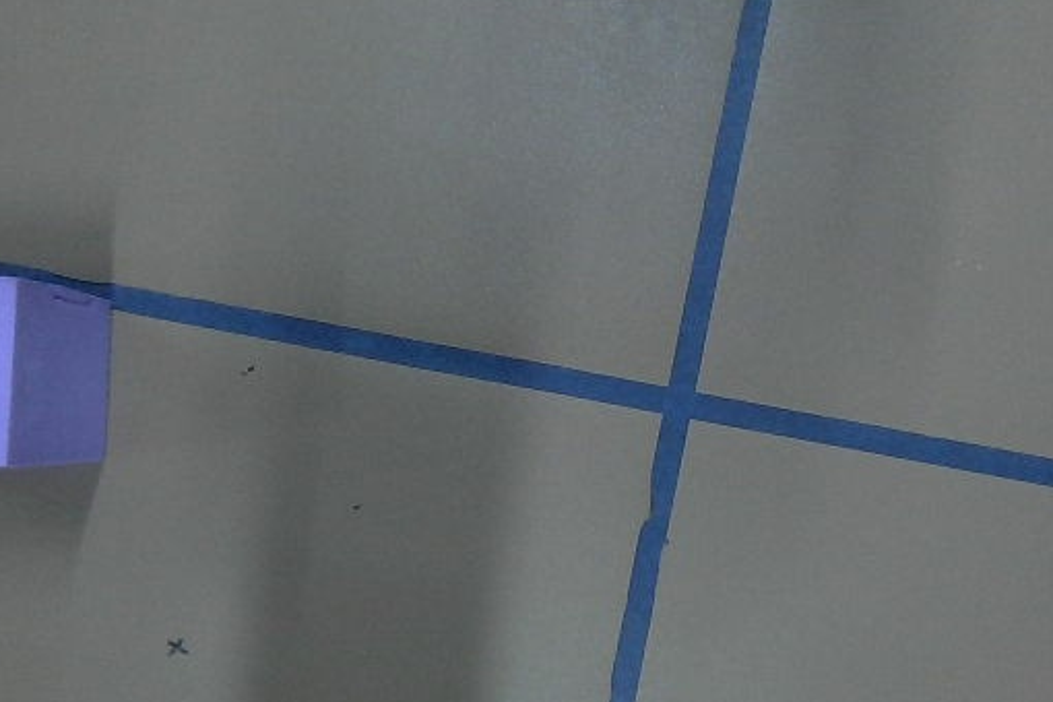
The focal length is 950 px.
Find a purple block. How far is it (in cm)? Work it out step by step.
Position in the image: (5, 356)
Endpoints: (6, 277), (6, 465)
Apparent span = 465 - 277 = 188 px
Actual span: about 5.8 cm
Depth = focal length * actual span / apparent span = 950 * 5.8 / 188 = 29.3 cm
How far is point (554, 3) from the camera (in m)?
0.35
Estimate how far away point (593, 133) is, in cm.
35.1
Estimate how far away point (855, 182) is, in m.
0.35
